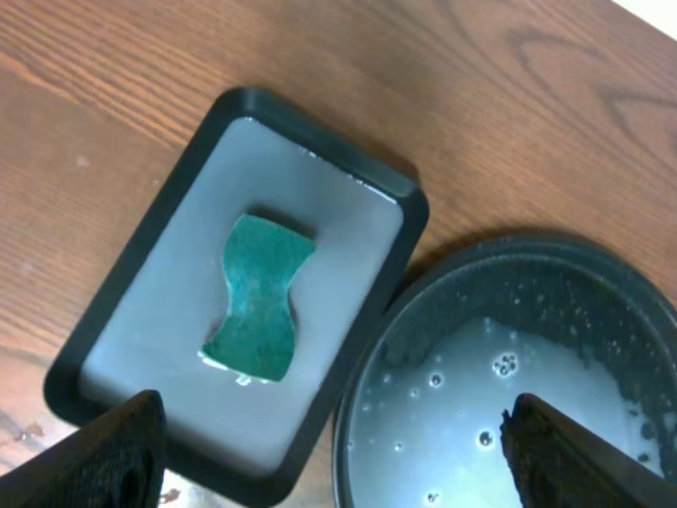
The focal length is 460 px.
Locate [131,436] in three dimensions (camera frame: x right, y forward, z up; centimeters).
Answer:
(-3.7, 8.2, -3.3)

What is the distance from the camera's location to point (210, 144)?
36.9 centimetres

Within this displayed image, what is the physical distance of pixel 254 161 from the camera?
1.257 feet

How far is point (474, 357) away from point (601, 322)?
0.131 meters

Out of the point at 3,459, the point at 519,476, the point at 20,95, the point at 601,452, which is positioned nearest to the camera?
the point at 601,452

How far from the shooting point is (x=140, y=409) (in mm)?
87

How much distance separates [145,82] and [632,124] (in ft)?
1.514

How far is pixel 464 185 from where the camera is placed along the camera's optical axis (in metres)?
0.418

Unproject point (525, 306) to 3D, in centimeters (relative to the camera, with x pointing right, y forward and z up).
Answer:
(16.8, 41.1, -4.8)

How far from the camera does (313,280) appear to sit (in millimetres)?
383

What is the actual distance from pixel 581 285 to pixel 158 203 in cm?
37.3

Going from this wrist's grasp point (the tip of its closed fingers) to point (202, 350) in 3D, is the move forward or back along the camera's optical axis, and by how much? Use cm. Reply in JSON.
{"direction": "forward", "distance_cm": 24.4}

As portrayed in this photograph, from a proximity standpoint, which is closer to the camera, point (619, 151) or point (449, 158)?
point (449, 158)

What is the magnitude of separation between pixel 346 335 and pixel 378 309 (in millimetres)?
35

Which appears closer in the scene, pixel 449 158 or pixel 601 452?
pixel 601 452

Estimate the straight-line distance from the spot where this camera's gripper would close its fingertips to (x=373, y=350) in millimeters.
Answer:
287

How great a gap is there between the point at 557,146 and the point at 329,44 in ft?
0.775

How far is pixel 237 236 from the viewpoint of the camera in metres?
0.347

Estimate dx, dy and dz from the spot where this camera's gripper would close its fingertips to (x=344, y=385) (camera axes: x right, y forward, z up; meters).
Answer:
(0.006, 0.274, -0.073)

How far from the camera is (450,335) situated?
39.6cm

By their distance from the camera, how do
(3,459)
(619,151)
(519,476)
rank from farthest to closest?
(619,151) > (3,459) > (519,476)

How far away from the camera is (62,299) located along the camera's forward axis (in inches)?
13.72

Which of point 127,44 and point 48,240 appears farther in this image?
point 127,44

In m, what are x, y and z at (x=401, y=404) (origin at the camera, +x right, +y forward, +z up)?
(0.052, 0.382, -0.125)

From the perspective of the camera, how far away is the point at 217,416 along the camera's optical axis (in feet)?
1.179

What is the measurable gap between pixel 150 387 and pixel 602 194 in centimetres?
44.3

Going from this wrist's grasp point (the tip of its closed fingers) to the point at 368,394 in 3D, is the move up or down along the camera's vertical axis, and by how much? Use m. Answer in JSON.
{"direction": "down", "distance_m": 0.081}
